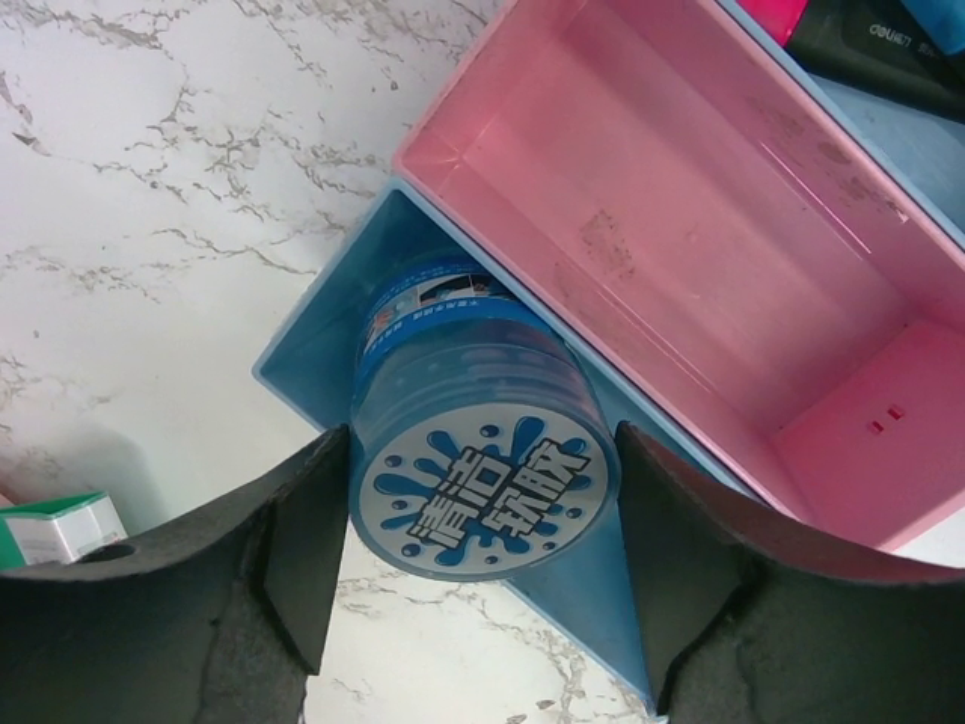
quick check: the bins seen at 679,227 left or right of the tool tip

right

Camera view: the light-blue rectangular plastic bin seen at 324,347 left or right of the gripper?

left

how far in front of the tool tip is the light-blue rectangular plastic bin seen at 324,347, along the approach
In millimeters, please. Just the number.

40

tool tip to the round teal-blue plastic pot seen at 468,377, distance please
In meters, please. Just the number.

0.035

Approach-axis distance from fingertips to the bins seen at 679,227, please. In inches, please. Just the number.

3.4

